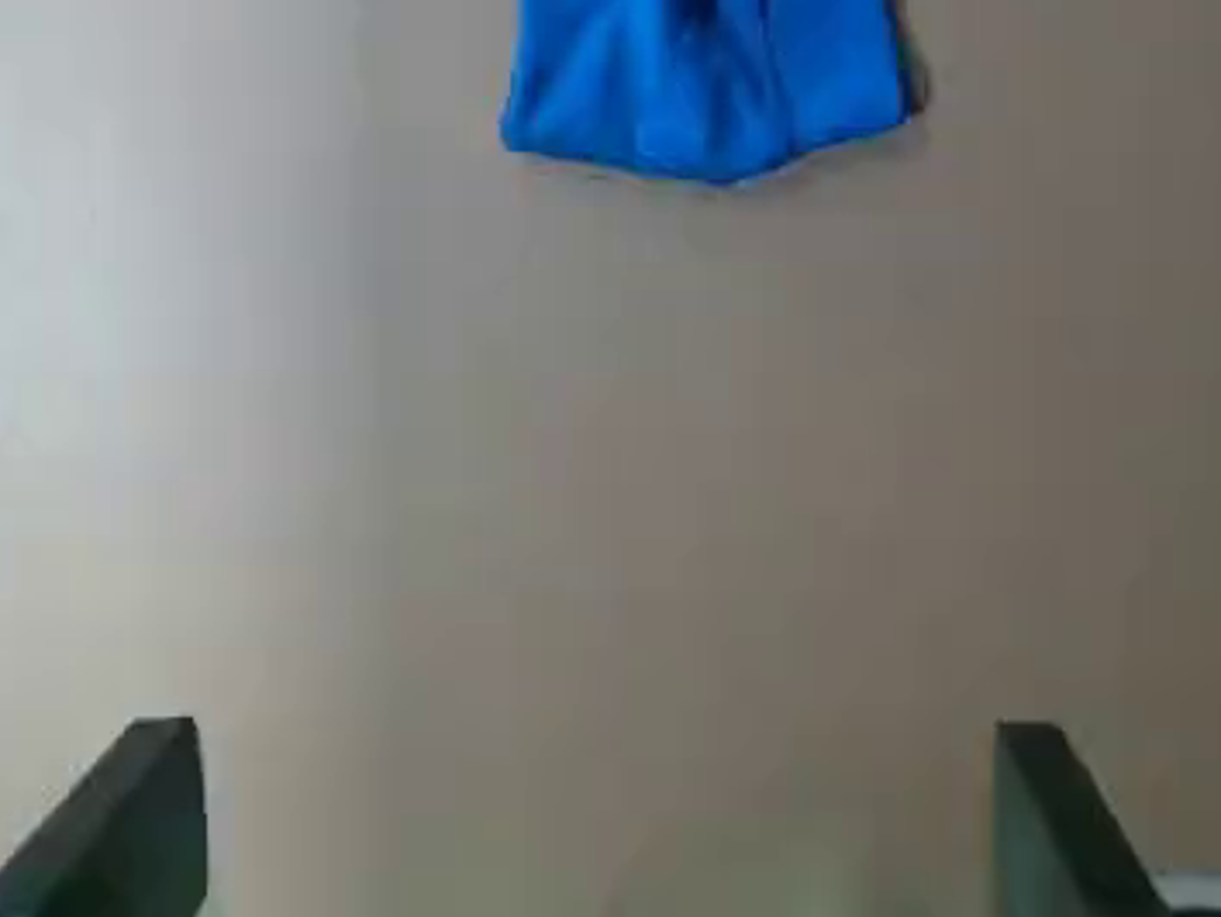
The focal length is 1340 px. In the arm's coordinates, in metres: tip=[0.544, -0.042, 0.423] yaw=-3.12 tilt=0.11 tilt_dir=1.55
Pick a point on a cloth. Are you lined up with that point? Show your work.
Cloth: pixel (712, 29)
Spot straight below the gripper: (667, 176)
Offset right in the picture ≈ 0.019 m
Offset up in the picture ≈ 0.060 m
Picture right, in the arm's axes = (cos(yaw), sin(yaw)) = (cos(-3.12), sin(-3.12)) = (-1.000, -0.022)
Picture up, in the arm's axes = (-sin(yaw), cos(yaw)) = (0.022, -1.000)
Move = offset right × picture right + offset up × picture up = 0.019 × (-1.000, -0.022) + 0.060 × (0.022, -1.000) = (-0.018, -0.060) m
New position = tip + move = (0.544, -0.042) + (-0.018, -0.060) = (0.526, -0.102) m
Distance to move = √((-0.018)² + (-0.060)²) = 0.063 m
Lined up (within 0.02 m)? 0.063 ≥ 0.02, so no
